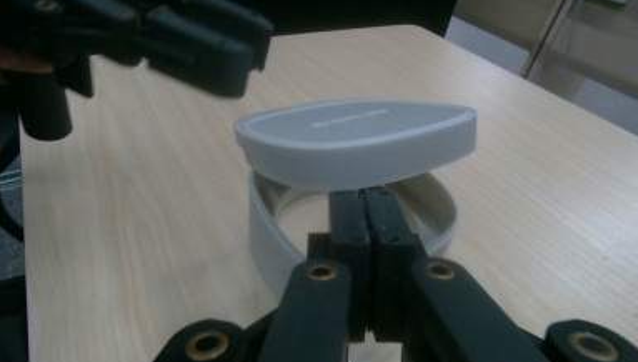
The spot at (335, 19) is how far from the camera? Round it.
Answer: Depth: 41 inches.
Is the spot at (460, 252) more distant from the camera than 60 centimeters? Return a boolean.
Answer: false
